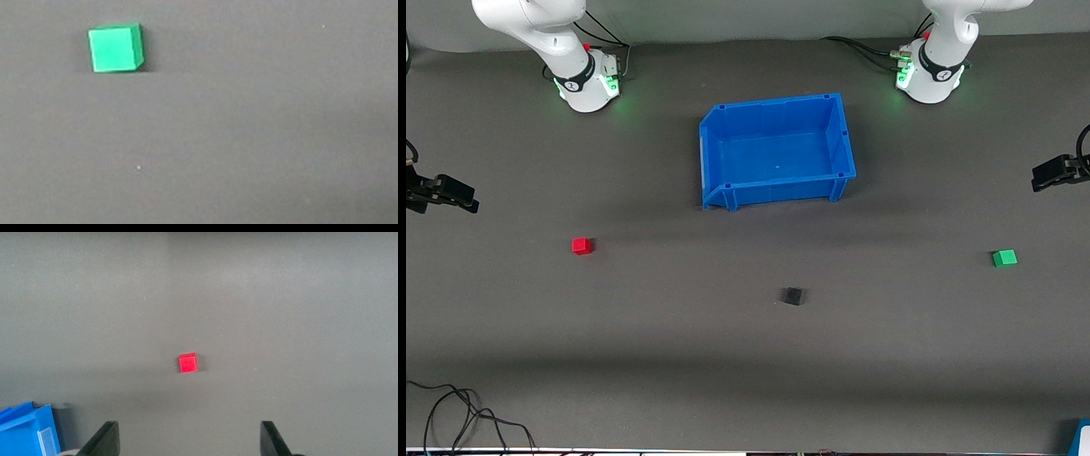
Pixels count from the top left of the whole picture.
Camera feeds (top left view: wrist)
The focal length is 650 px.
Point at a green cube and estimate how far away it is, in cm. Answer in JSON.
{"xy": [114, 47], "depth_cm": 54.0}
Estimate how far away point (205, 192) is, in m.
0.610
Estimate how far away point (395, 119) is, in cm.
58.3
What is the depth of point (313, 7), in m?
0.558
